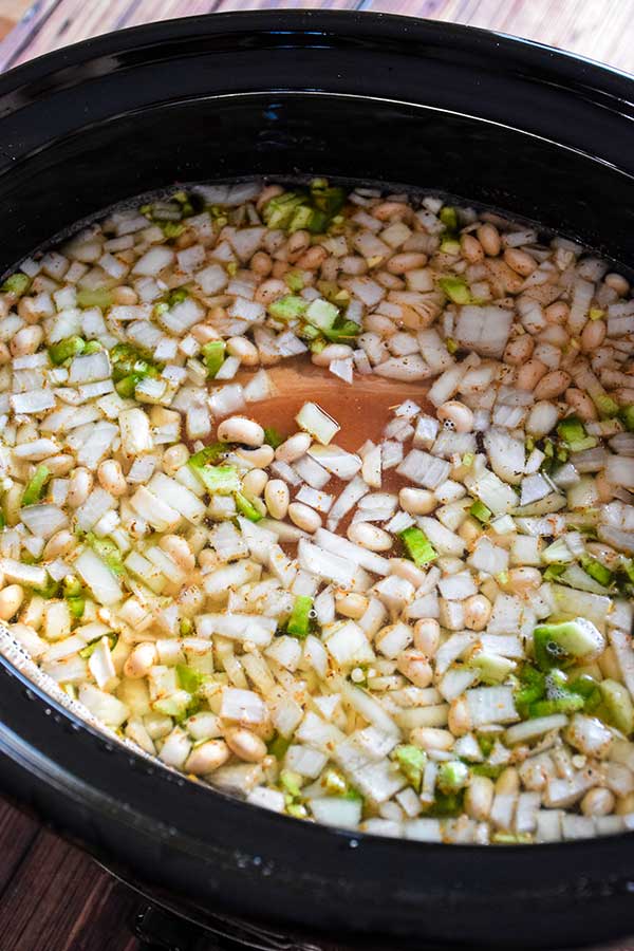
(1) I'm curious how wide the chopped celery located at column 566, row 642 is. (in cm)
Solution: 1.2 centimetres
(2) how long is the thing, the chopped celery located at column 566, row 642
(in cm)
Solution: 2.1 centimetres
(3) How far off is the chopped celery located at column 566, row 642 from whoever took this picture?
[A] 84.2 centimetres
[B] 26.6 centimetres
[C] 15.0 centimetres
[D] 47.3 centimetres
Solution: [D] 47.3 centimetres
